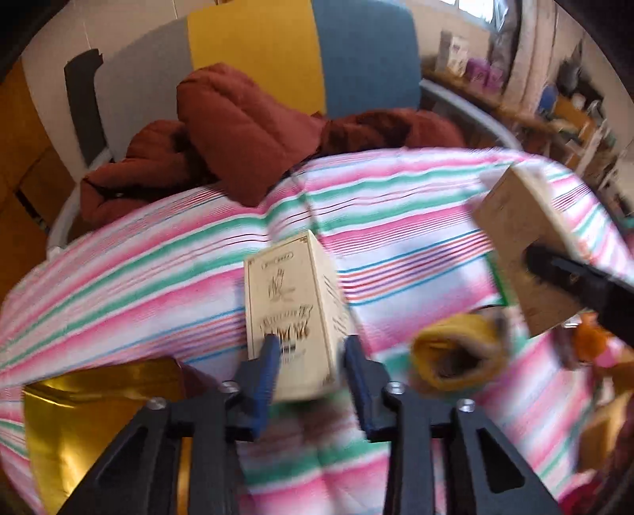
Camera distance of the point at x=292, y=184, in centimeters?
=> 26.5 cm
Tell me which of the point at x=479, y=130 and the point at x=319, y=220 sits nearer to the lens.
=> the point at x=319, y=220
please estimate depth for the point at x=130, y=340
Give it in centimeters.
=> 17.9 cm
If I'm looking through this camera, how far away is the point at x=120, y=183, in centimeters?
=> 24.9 cm
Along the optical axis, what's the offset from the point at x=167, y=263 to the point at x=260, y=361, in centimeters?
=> -12.0 cm
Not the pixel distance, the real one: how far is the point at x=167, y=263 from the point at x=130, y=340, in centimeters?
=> 8.8 cm
